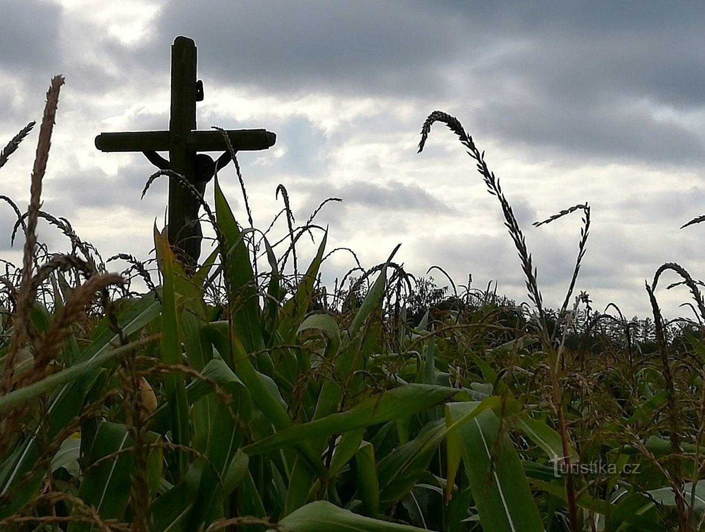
- Report the depth value at the green corn leaf at [171, 351].
- It's 3.05 metres away.
